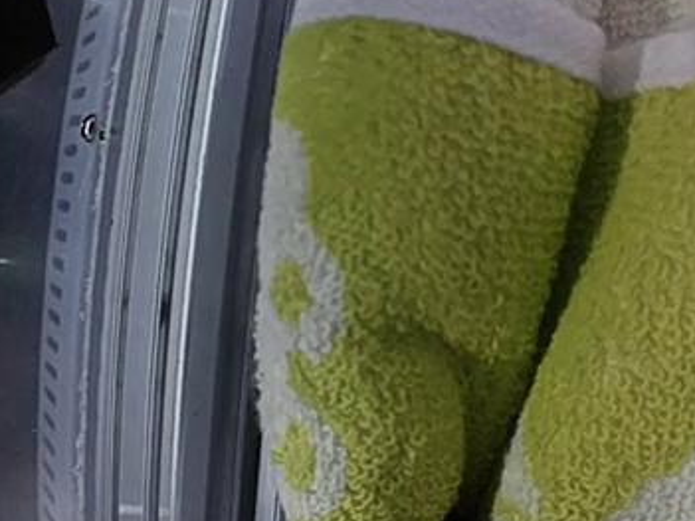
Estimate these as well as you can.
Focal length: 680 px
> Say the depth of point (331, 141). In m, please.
about 0.070m
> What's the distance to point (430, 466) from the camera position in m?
about 0.072m
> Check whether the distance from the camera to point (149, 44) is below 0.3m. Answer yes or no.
yes
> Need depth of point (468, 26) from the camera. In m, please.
about 0.064m
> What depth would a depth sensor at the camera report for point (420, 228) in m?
about 0.068m
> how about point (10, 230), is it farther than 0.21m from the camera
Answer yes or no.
yes
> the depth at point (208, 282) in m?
about 0.173m
